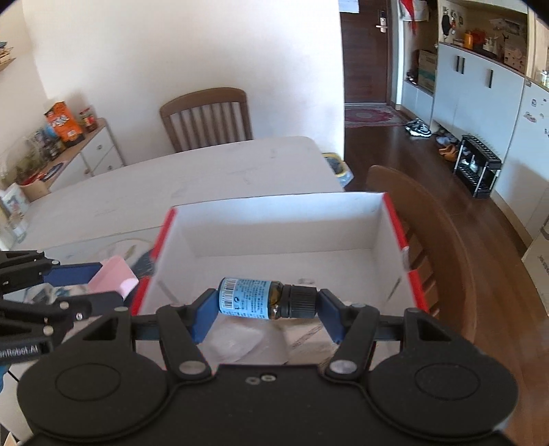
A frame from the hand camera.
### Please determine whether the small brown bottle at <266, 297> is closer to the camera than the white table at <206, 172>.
Yes

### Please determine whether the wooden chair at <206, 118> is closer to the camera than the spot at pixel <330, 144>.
Yes

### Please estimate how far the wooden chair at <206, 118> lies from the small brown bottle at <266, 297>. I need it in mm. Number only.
1102

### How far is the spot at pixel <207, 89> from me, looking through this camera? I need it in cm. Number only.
92.0

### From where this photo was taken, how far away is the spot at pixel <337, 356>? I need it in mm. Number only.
61

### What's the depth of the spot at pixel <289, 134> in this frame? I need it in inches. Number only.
45.3

